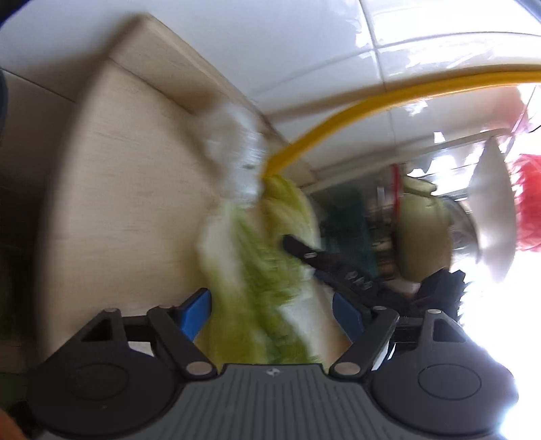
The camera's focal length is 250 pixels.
Tell me how far it is between the spot at pixel [433, 228] and the spot at pixel [146, 185]. In centimeters, please. about 38.0 centimeters
Please give distance of the spot at pixel [203, 240] from the spot at pixel [344, 55]. In centimeters, please. about 18.9 centimeters
How far does the spot at pixel [153, 240] lie from the point of view of this shot (centimeters)? about 14.3 centimeters
Range to the spot at pixel [68, 183] (centimeters)? about 9.6 centimeters
What depth does the camera see the spot at pixel [146, 185] at (centimeters)? about 14.5 centimeters
How far into the scene is the spot at pixel [344, 55], counting from the camera (centimeters)? about 16.6 centimeters
